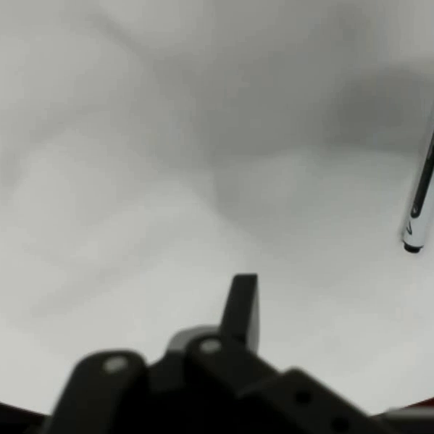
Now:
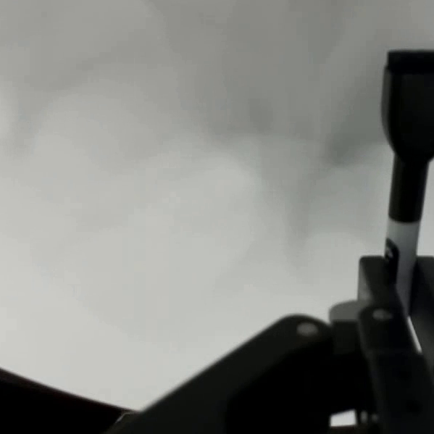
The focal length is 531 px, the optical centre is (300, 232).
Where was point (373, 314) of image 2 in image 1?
on the gripper
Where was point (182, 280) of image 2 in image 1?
[82, 252]
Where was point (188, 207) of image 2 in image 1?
[93, 167]
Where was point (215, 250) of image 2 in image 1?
[121, 219]
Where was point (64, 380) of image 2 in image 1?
out of view
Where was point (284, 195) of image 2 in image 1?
[197, 161]
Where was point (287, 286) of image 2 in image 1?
[196, 266]
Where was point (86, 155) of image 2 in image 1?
out of view
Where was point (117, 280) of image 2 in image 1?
[9, 249]
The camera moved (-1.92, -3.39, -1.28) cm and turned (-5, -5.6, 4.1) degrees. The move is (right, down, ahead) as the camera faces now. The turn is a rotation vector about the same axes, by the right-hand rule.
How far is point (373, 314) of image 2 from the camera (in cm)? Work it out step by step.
Match in image 1: it moves with the camera, so can't triangulate
Depth ≈ 12.8 cm
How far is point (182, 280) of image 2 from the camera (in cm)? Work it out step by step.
Match in image 1: (82, 252)
Lens distortion: small
Without the rotation = (82, 252) rotated by (5, 5.6, -4.1) degrees = (141, 219)
Disparity in y = 219 - 280 = -61 px
Pixels from centre = 219 - 232 = -13 px
Depth = (focal length · move down - pixels from centre · move ahead) / disparity = (531 · (-3.39) - (-13) · (-1.28)) / (-61) = (-1800.09 - 16.64) / (-61) = -1816.73 / (-61) = 29.8 cm
